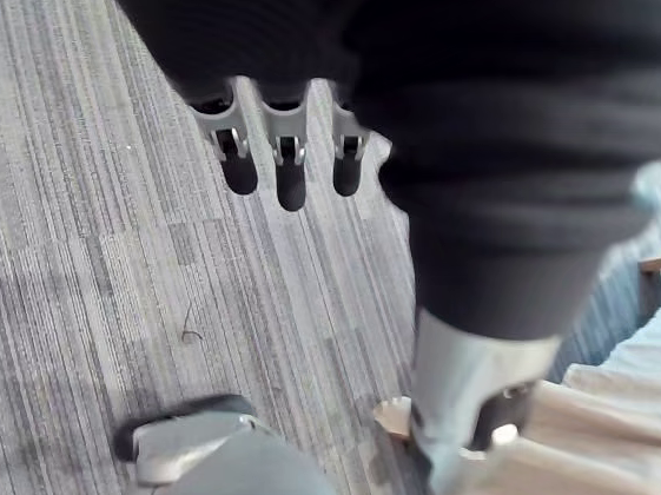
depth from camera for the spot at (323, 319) 69.5 centimeters.
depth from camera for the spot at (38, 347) 47.3 centimeters.
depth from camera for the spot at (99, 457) 48.3 centimeters.
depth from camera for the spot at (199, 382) 56.1 centimeters.
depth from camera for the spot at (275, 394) 61.7 centimeters.
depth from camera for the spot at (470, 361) 6.9 centimeters.
